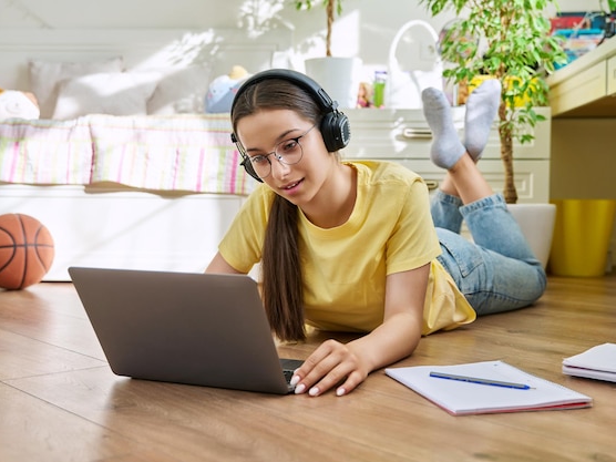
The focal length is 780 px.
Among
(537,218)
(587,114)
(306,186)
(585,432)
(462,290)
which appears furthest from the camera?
(587,114)

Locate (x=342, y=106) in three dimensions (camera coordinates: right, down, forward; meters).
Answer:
(0.15, -0.53, 3.33)

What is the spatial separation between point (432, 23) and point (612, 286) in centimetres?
157

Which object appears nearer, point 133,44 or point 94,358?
point 94,358

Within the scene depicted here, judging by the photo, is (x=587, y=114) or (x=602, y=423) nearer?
(x=602, y=423)

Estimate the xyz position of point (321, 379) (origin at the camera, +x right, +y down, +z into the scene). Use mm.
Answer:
(22, 231, 1216)

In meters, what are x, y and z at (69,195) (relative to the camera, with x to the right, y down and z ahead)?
(-0.94, -0.14, 3.08)

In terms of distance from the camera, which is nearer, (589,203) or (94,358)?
(94,358)

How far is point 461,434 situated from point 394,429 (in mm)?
88

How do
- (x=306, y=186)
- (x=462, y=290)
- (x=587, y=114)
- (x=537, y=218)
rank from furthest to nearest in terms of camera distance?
(x=587, y=114)
(x=537, y=218)
(x=462, y=290)
(x=306, y=186)

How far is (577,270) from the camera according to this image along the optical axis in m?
3.33

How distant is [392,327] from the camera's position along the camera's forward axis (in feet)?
4.60

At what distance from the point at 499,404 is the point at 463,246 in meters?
0.91

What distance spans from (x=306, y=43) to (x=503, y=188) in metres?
1.24

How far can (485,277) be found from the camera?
2.04m

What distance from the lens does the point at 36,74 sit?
3738mm

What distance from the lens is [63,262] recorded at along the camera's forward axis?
3.08 m

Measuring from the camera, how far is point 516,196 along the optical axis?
10.4 feet

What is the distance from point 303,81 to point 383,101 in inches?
85.7

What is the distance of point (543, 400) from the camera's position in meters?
1.14

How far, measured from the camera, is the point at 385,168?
63.3 inches

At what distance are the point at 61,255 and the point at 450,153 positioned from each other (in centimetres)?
165

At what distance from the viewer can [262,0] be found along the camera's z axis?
12.5ft
